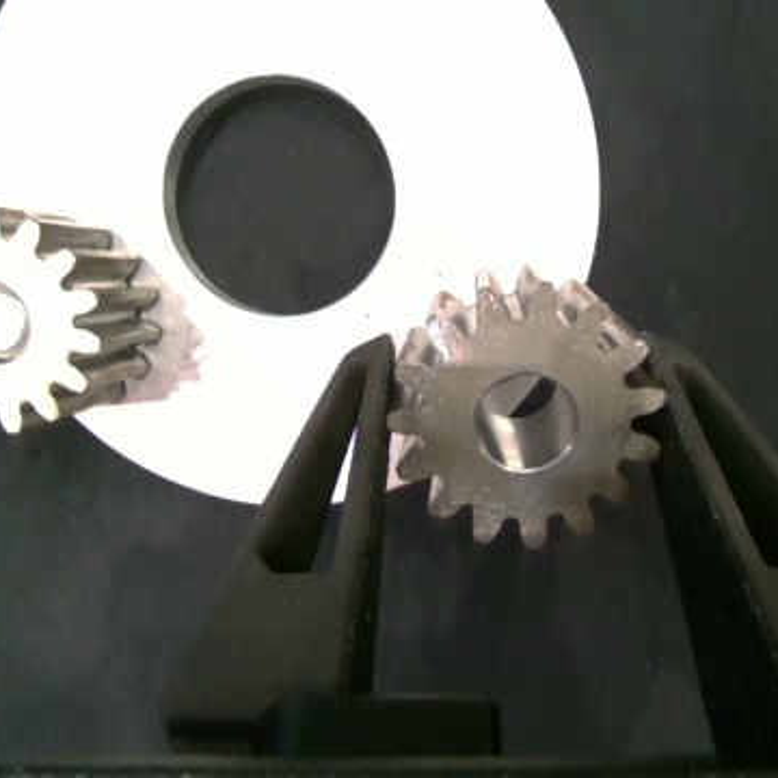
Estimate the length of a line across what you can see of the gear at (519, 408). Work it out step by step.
True size: about 4.2 cm
Opposite edges: (415, 328), (628, 491)
Size in the image = sqrt((628 - 415)^2 + (491 - 328)^2) = 268 px
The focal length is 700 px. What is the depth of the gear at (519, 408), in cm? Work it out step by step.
Depth = focal length * true size / size in the image = 700 * 4.2 / 268 = 11.0 cm
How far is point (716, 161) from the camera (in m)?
0.153
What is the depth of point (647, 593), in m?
0.171
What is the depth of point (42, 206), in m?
0.151
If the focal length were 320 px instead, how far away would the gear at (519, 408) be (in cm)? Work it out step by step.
Depth = focal length * true size / size in the image = 320 * 4.2 / 268 = 5.0 cm
